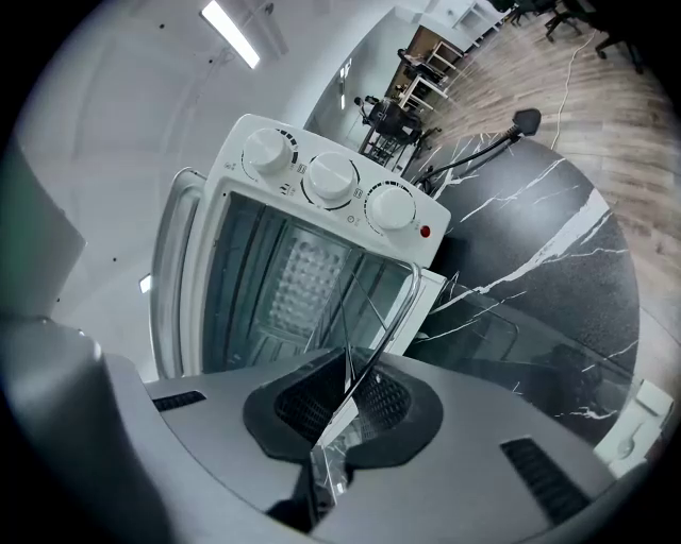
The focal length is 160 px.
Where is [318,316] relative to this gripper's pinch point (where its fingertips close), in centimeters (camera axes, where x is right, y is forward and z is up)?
(-7.0, 32.0, -6.9)

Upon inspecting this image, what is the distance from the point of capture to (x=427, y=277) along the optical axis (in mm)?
156

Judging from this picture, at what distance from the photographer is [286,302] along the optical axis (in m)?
0.404

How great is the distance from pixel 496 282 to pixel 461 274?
0.040 metres

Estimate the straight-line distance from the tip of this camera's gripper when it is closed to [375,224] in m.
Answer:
0.108

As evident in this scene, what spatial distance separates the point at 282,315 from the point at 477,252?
433 mm

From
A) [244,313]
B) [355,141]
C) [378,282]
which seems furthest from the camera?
[355,141]

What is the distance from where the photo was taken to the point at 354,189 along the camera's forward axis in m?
0.134

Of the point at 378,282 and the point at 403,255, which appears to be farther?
the point at 378,282

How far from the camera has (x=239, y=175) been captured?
11.6cm

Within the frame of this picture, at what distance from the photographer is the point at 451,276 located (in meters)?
0.156

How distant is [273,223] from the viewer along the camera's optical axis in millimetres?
301

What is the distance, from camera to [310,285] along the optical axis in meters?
0.406

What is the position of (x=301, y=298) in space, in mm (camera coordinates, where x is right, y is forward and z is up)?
(-119, 409, -69)

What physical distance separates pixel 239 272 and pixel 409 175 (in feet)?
1.504

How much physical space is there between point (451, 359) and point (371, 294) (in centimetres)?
14.3

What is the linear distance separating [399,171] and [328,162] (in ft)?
10.605

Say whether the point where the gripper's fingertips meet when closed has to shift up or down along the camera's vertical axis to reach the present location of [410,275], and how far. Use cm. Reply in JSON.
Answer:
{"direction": "up", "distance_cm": 4.8}

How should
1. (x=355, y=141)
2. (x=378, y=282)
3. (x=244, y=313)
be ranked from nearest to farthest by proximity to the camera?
1. (x=378, y=282)
2. (x=244, y=313)
3. (x=355, y=141)

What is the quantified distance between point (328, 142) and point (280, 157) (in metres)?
0.046

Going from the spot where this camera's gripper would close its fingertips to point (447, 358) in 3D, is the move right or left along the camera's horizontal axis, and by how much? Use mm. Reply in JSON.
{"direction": "right", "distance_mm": 97}

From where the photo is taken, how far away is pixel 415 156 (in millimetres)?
2370

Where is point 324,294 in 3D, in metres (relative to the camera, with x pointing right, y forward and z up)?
(-0.060, 0.417, -0.061)

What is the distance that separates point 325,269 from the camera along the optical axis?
0.403 metres

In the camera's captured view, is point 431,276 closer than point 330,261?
Yes

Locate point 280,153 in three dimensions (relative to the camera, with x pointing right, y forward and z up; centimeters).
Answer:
(-5.3, 10.5, 9.3)

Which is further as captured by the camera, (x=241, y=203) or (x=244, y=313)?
(x=244, y=313)
